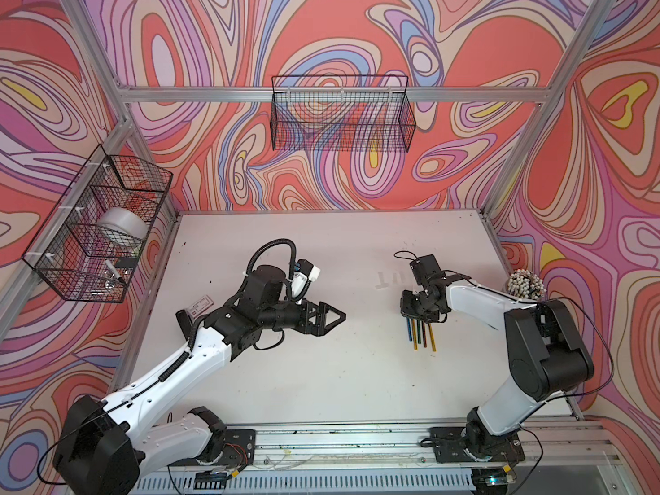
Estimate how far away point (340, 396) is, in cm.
83.1
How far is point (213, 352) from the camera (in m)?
0.513
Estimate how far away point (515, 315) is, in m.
0.498
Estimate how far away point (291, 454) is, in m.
0.747
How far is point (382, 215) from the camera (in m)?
1.235
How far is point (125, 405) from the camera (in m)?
0.424
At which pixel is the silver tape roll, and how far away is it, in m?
(127, 228), 0.739 m
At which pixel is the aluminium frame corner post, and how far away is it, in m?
(172, 209), 1.223 m
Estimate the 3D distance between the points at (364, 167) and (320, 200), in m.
0.210
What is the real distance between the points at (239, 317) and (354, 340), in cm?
44.2
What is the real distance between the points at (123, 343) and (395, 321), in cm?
78.8
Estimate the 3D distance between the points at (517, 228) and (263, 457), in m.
1.015
